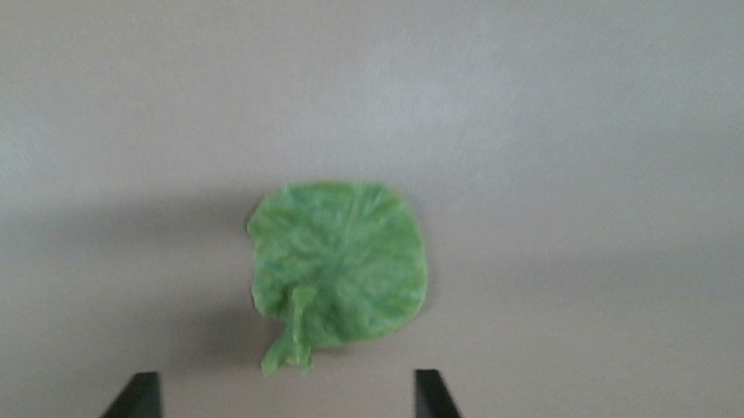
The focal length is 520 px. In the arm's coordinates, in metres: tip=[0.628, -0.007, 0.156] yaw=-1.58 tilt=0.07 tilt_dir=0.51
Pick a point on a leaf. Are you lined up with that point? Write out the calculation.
Leaf: at (340, 267)
Spot straight below the gripper: (310, 279)
Gap right in the image ≈ 0.019 m
Gap up in the image ≈ 0.007 m
Image right, in the arm's axes = (cos(yaw), sin(yaw)) = (cos(-1.58), sin(-1.58)) = (-0.009, -1.000)
Image up, in the arm's axes = (-sin(yaw), cos(yaw)) = (1.000, -0.009)
Move = gap right × image right + gap up × image up = 0.019 × (-0.009, -1.000) + 0.007 × (1.000, -0.009) = (0.007, -0.019) m
New position = tip + move = (0.628, -0.007) + (0.007, -0.019) = (0.635, -0.026) m
Length of the move = √(0.007² + (-0.019)²) = 0.02025 m
Lined up (within 0.02 m)? 0.02025 ≥ 0.02, so no
